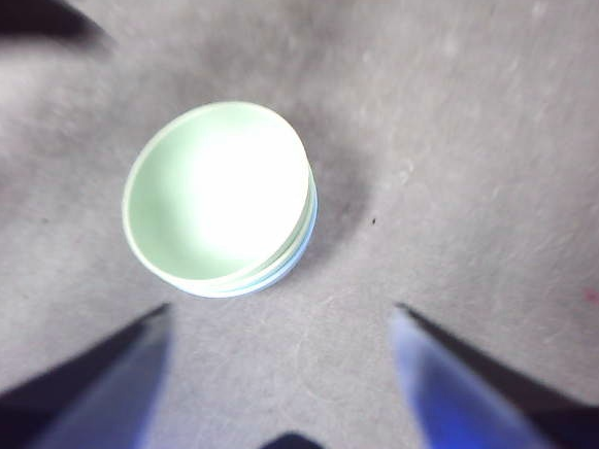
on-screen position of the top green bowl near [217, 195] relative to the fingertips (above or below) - above
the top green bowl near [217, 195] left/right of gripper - left
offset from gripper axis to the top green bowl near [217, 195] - 2.2 in left, 1.7 in down
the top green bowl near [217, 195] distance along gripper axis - 10.0 in
